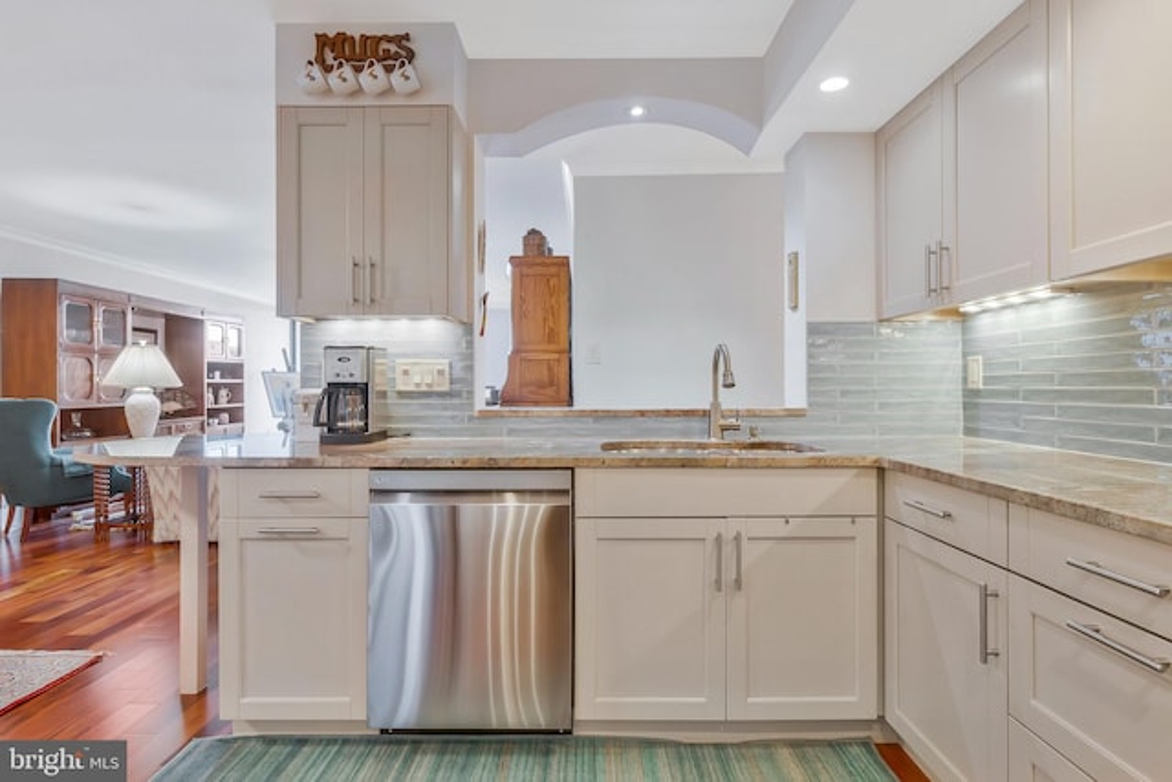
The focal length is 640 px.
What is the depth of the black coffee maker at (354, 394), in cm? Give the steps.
Edge pixels: (349, 345), (349, 444)
Physical size ~ 35.2 cm
Size in the image = 444 - 345 = 99 px
Distance = focal length * physical size / size in the image = 640 * 35.2 / 99 = 227.6 cm
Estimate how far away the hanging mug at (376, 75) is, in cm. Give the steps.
Edge pixels: (373, 58), (373, 96)
Physical size ~ 12.9 cm
Size in the image = 96 - 58 = 38 px
Distance = focal length * physical size / size in the image = 640 * 12.9 / 38 = 217.3 cm
